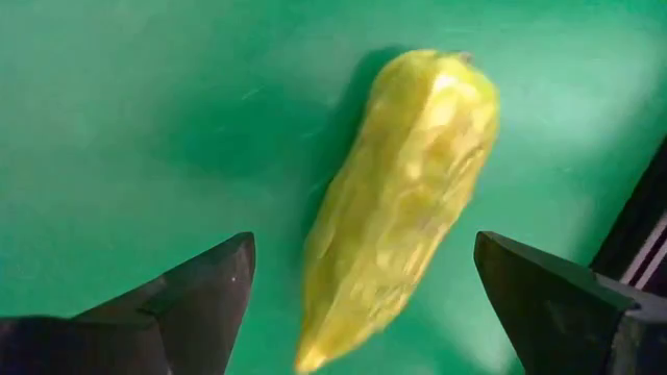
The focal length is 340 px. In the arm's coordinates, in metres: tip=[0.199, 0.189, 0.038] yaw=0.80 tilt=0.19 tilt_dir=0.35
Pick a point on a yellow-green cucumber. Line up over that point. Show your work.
Yellow-green cucumber: at (399, 198)
Where the gripper would land: (365, 230)
Gap right in the picture ≈ 0.011 m
Gap up in the picture ≈ 0.011 m
Picture right, in the arm's axes = (cos(yaw), sin(yaw)) = (cos(0.80), sin(0.80)) = (0.697, 0.717)
Picture up, in the arm's axes = (-sin(yaw), cos(yaw)) = (-0.717, 0.697)
Move = gap right × picture right + gap up × picture up = 0.011 × (0.697, 0.717) + 0.011 × (-0.717, 0.697) = (0.000, 0.016) m
Target = tip + move = (0.199, 0.189) + (0.000, 0.016) = (0.199, 0.205) m
Length of the move = √(0.000² + 0.016²) = 0.016 m
Lined up to begin with (within 0.02 m)? 0.016 < 0.02, so yes
